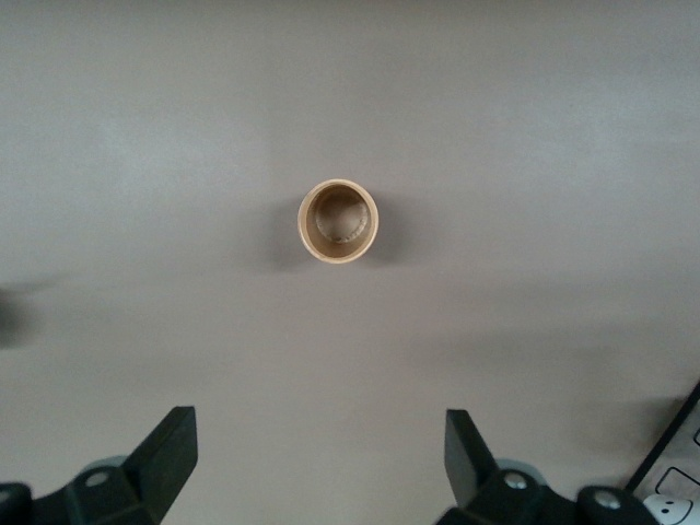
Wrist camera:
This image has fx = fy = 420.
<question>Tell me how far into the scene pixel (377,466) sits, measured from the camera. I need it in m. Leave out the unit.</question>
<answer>0.60</answer>
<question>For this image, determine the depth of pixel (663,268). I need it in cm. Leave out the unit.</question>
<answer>55</answer>
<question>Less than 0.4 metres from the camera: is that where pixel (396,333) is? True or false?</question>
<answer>false</answer>
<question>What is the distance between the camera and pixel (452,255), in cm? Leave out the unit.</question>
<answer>55</answer>
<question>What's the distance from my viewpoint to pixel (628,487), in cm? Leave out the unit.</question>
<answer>60</answer>
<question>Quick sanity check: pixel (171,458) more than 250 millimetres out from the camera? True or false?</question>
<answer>false</answer>
